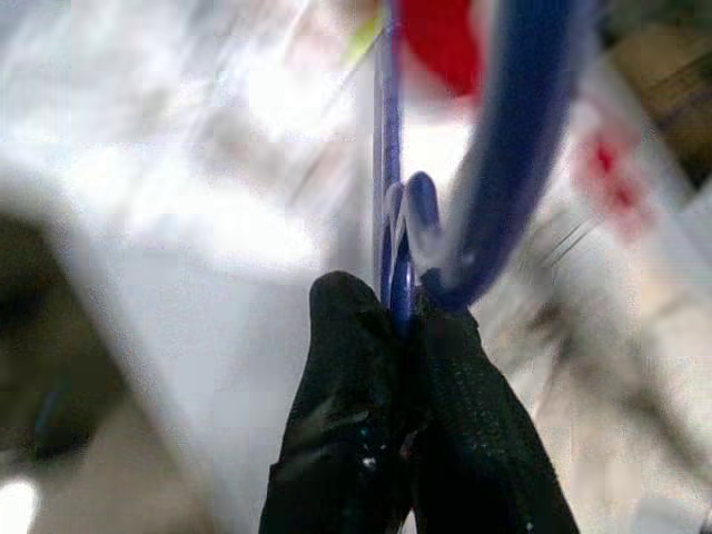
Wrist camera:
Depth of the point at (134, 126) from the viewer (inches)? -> 11.2
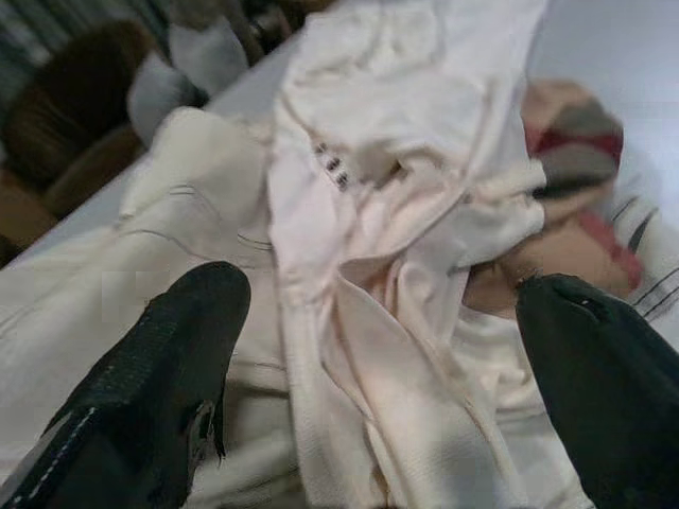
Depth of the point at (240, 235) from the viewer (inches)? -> 10.1
